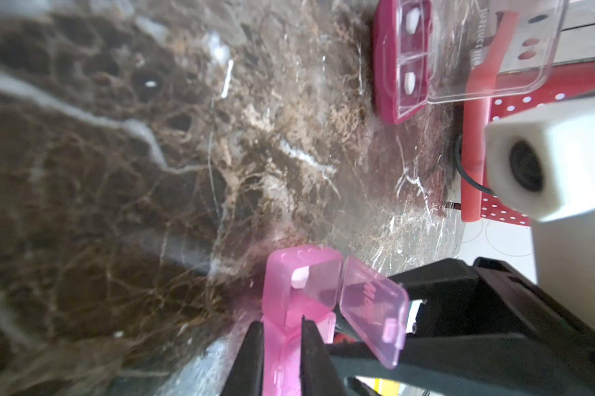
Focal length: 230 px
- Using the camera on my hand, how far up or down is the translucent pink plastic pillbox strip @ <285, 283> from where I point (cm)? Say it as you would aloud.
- up: two centimetres
